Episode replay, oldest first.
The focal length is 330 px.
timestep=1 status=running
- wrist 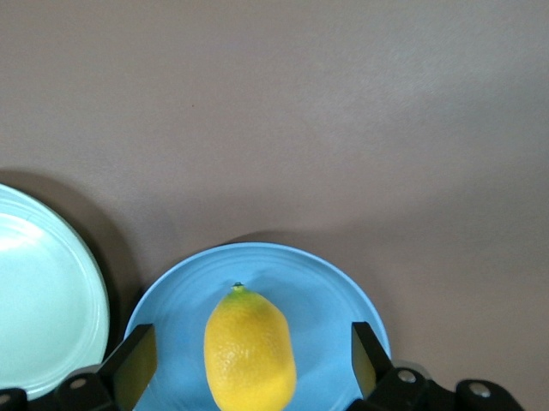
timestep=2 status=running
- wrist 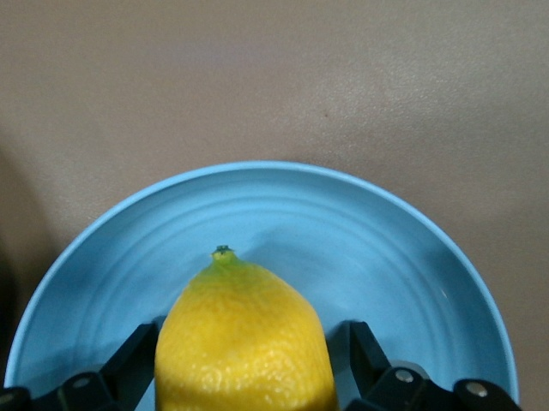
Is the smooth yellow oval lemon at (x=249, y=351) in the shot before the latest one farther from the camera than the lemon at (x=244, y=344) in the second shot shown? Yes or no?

Yes

